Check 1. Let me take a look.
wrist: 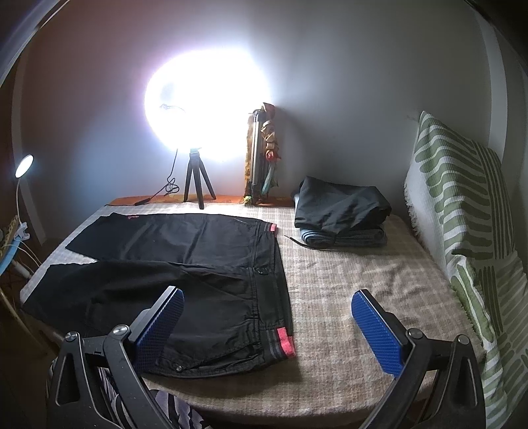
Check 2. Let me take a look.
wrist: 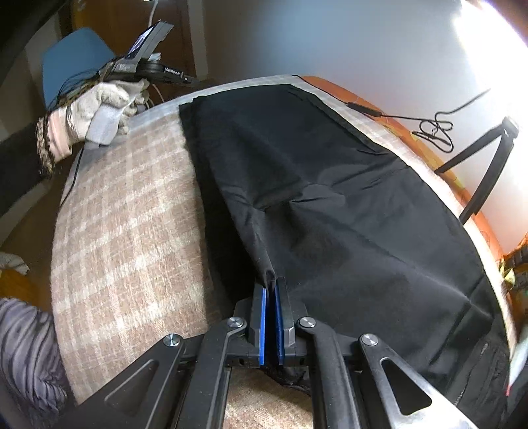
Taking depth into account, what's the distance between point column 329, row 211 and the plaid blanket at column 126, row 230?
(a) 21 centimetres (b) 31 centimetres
(a) 21 centimetres
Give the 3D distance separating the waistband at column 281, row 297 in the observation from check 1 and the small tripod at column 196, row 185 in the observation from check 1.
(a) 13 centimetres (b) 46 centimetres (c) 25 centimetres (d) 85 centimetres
(b) 46 centimetres
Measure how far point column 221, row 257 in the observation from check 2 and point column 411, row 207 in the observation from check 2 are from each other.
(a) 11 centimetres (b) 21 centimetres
(b) 21 centimetres
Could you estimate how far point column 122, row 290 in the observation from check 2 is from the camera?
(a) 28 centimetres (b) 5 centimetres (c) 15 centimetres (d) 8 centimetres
(c) 15 centimetres
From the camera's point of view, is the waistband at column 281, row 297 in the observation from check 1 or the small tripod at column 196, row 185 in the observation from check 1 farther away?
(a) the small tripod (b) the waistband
(a) the small tripod
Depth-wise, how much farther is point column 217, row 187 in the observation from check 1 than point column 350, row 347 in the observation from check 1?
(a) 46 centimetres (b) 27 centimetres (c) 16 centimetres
(a) 46 centimetres
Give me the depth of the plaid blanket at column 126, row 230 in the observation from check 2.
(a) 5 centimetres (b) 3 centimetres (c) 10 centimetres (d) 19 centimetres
(d) 19 centimetres
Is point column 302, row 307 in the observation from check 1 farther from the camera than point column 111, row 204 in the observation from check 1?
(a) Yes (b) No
(b) No
